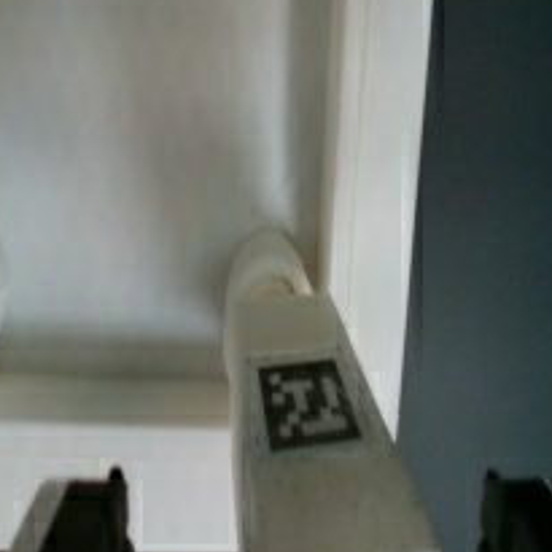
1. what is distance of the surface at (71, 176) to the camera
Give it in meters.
0.153
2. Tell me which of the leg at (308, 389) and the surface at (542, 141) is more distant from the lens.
surface at (542, 141)
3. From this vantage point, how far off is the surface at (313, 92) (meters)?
0.157
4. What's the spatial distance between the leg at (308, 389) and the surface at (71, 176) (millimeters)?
104
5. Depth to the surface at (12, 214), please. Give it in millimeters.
153
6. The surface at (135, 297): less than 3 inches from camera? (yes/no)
No
